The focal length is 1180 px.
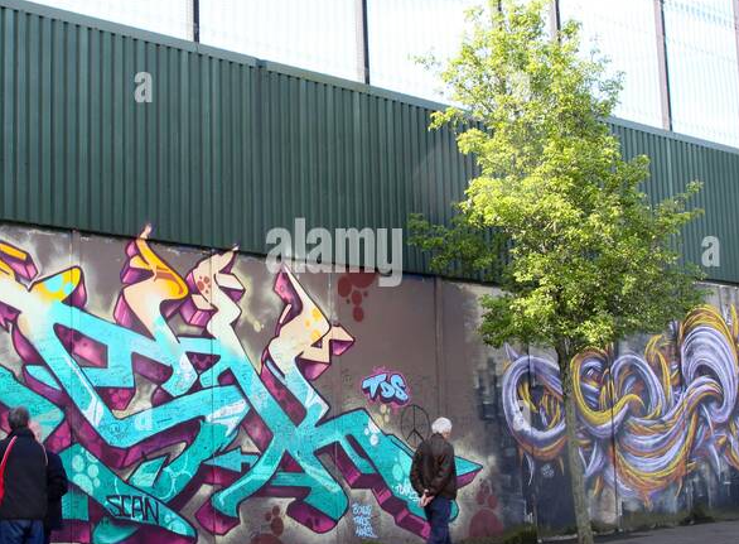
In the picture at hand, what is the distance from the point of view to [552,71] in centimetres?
1671

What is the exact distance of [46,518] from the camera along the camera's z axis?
34.5ft

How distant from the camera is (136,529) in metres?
14.2

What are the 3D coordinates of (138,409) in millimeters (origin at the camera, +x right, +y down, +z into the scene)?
(-2869, 1704, 14441)

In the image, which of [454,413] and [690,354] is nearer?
[454,413]

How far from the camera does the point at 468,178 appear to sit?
761 inches

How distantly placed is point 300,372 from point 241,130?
3.46m

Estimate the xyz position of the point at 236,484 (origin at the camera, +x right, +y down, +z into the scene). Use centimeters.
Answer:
(-175, 278, 1530)

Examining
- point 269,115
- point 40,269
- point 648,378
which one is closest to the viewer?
point 40,269

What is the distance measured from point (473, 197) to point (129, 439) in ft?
20.2

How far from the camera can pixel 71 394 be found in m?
13.8

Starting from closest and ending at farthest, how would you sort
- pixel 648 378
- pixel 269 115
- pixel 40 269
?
pixel 40 269
pixel 269 115
pixel 648 378

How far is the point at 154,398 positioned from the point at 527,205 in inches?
222

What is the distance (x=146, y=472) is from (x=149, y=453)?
0.23m

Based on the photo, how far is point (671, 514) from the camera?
21617mm

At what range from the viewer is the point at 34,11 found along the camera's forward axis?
1441 centimetres

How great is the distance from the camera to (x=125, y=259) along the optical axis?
14.7 meters

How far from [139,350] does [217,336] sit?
3.98 feet

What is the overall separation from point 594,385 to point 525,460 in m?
2.15

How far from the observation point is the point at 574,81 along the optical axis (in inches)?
658

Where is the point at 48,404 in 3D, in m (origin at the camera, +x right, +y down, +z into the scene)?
(-3.76, 1.55, 13.63)

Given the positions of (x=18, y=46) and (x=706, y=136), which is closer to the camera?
(x=18, y=46)

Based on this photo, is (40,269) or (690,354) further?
(690,354)
